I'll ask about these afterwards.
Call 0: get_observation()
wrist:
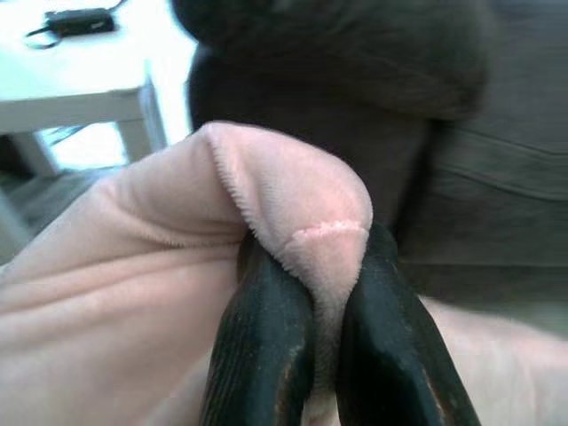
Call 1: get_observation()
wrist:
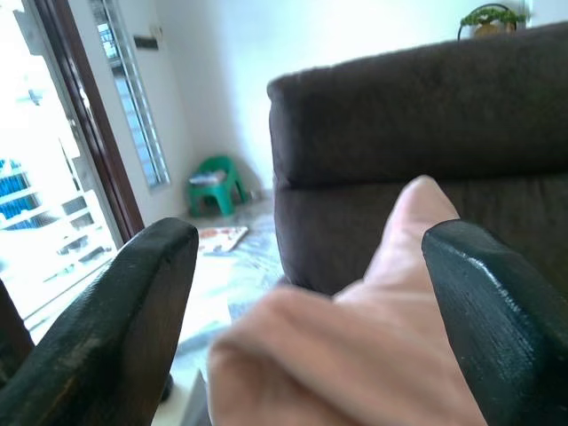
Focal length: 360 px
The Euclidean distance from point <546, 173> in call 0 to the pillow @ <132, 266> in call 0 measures 38.9 centimeters.
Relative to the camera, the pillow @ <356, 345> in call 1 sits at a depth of 18.7 centimeters.
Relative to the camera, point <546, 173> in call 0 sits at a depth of 35.0 centimeters.
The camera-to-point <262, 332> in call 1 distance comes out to 18.4 centimeters.
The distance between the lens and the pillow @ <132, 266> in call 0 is 10.7 centimeters.
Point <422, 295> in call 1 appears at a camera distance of 25.3 centimeters.
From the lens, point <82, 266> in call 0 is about 10.9 centimeters away.
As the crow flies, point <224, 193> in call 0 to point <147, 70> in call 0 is 57.5 centimeters.
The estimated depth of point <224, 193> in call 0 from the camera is 8.5 centimeters.
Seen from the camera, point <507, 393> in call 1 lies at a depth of 6.5 centimeters.
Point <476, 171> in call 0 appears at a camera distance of 34.3 centimeters.
